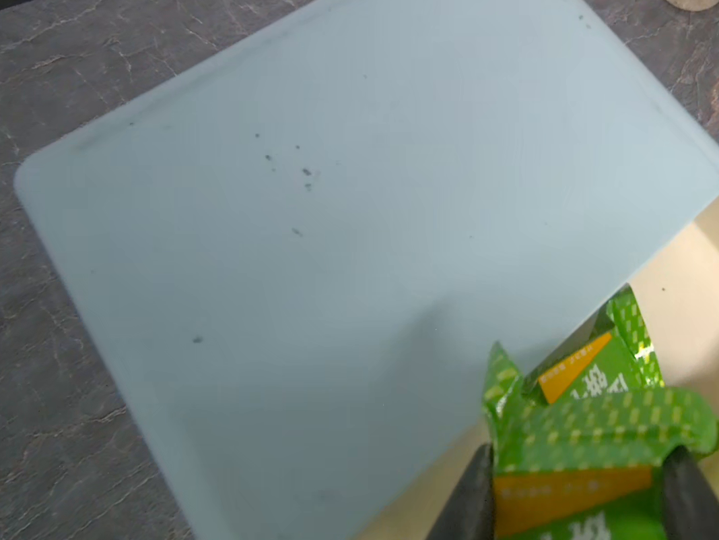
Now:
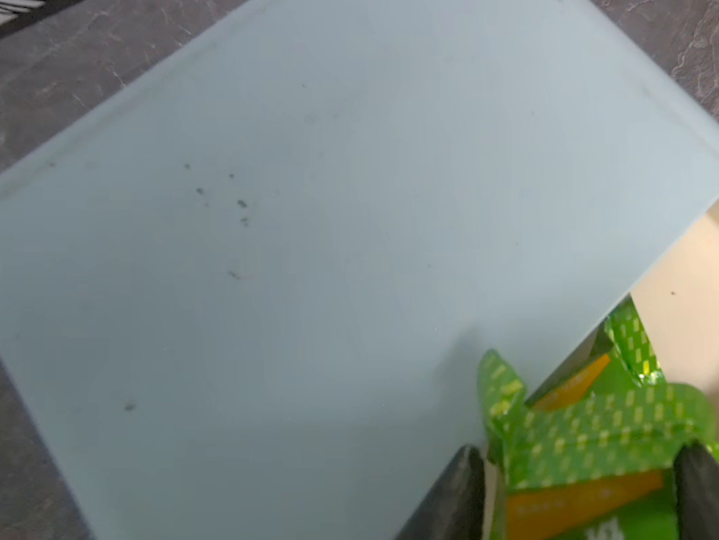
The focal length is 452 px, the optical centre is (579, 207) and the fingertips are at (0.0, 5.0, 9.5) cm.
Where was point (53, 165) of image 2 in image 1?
[132, 124]
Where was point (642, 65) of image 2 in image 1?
[652, 85]
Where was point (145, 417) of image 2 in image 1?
[207, 348]
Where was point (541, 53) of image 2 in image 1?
[572, 69]
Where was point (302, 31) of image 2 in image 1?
[367, 31]
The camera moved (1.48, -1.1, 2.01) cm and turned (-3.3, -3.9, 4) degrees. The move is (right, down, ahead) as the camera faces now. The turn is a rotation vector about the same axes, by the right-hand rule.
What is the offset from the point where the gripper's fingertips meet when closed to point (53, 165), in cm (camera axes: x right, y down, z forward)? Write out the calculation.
Match in image 1: (132, 124)
Lens distortion: small
With the camera's turn undone = (132, 124) rotated by (3.3, 3.9, -4) degrees = (180, 132)
Parallax in x = 180 - 53 = 127 px
Pixels from centre = 180 - 579 = -399 px
Depth = (focal length * move right - pixels from centre * move ahead) / parallax = (452 * 1.48 - (-399) * 2.01) / 127 = (668.96 - (-801.99)) / 127 = 1470.95 / 127 = 11.6 cm
Right of the camera = (x - centre x) * depth / focal length = (53 - 579) * 11.6 / 452 = -13.5 cm
Down from the camera = (y - centre y) * depth / focal length = (165 - 207) * 11.6 / 452 = -1.1 cm
Offset = (right, down, depth) - fingertips = (-13.5, -1.1, 11.6) - (0.0, 5.0, 9.5) = (-13.5, -6.1, 2.1) cm
Between the fingers? no
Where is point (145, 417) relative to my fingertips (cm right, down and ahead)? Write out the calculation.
Match in image 1: (207, 348)
Lens distortion: small
With the camera's turn undone = (207, 348) rotated by (3.3, 3.9, -4) degrees = (270, 336)
Parallax in x = 270 - 145 = 125 px
Pixels from centre = 270 - 579 = -309 px
Depth = (focal length * move right - pixels from centre * move ahead) / parallax = (452 * 1.48 - (-309) * 2.01) / 125 = (668.96 - (-621.09)) / 125 = 1290.05 / 125 = 10.3 cm
Right of the camera ~ -9.9 cm
Down from the camera ~ 4.5 cm
Offset = (right, down, depth) - fingertips = (-9.9, 4.5, 10.3) - (0.0, 5.0, 9.5) = (-9.9, -0.5, 0.8) cm
Between the fingers? no
